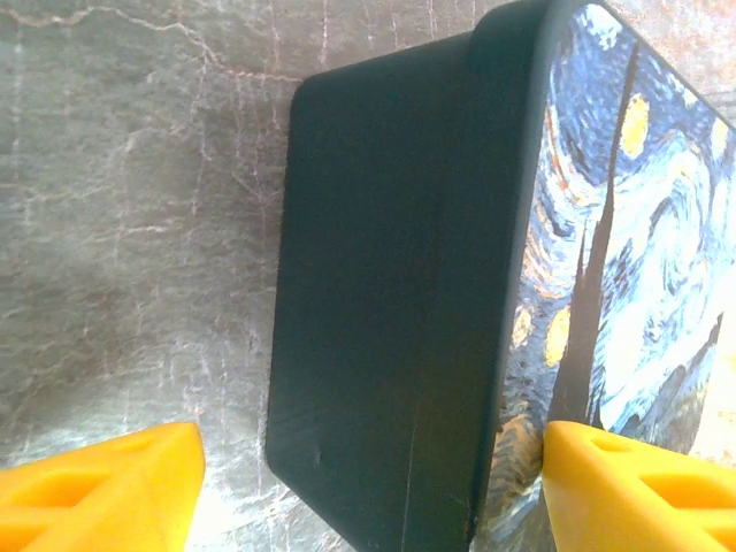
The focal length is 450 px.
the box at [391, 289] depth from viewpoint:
3.6 in.
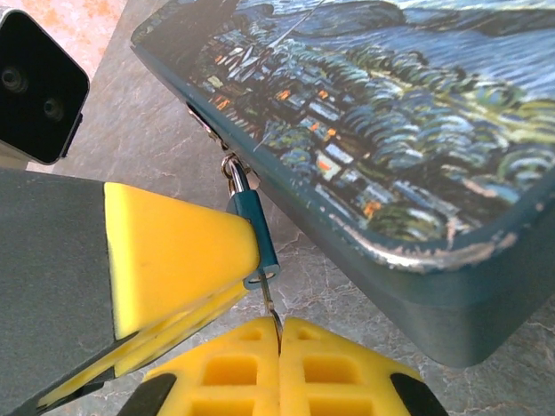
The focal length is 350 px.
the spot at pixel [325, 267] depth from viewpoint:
7.1 in.
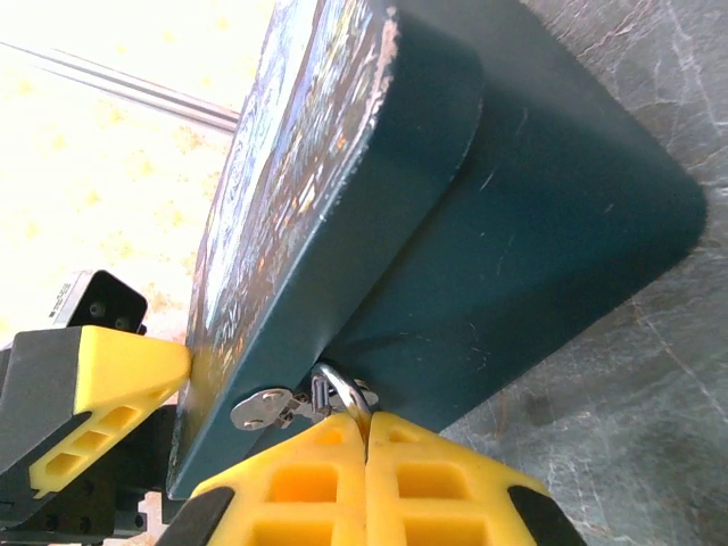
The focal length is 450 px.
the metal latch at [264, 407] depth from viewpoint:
4.0 in.
